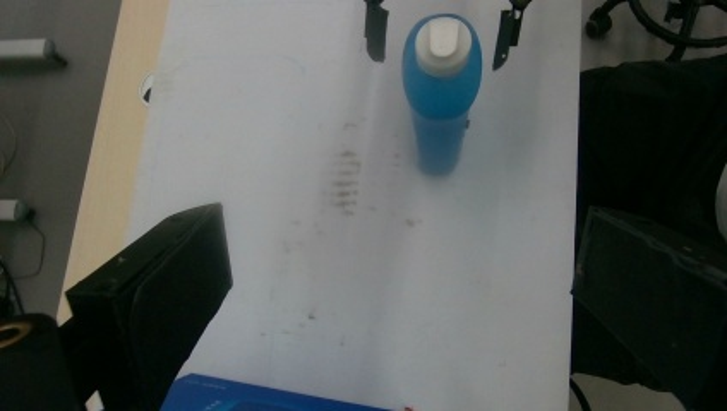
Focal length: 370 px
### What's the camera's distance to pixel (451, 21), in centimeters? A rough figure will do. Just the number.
21

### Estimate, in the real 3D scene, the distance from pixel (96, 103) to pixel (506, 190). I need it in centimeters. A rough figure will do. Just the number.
144

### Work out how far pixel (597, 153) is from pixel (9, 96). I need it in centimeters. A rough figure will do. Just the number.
184

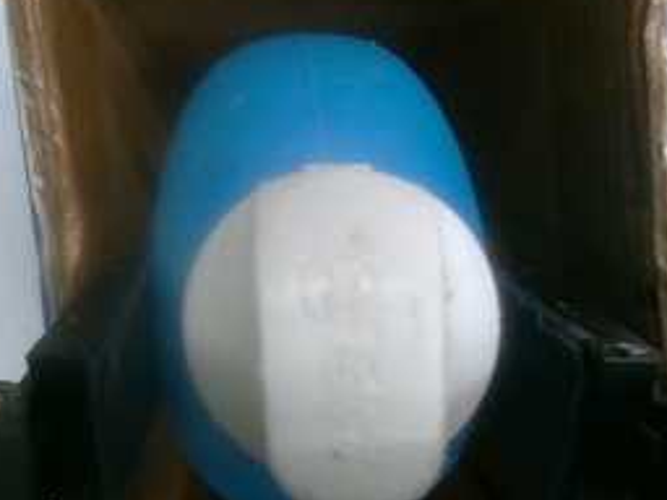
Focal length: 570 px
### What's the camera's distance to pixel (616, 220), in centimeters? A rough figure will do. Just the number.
11

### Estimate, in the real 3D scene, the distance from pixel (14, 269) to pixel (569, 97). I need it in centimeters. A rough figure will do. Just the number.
24

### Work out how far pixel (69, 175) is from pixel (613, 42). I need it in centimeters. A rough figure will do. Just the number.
10

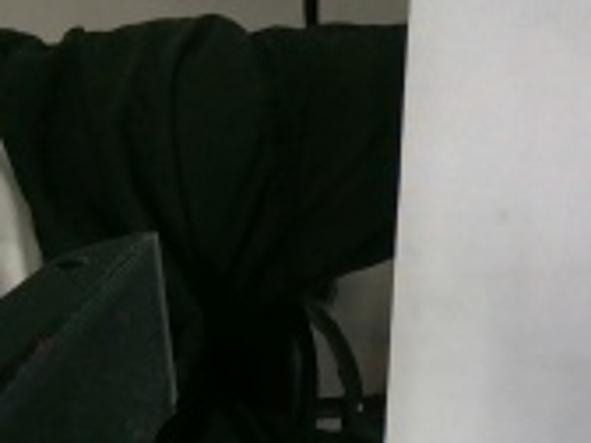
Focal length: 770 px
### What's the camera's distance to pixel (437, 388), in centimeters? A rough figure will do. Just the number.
27

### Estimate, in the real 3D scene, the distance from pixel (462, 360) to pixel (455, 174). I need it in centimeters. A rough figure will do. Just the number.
7

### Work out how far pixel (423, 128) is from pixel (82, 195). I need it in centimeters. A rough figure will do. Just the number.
22

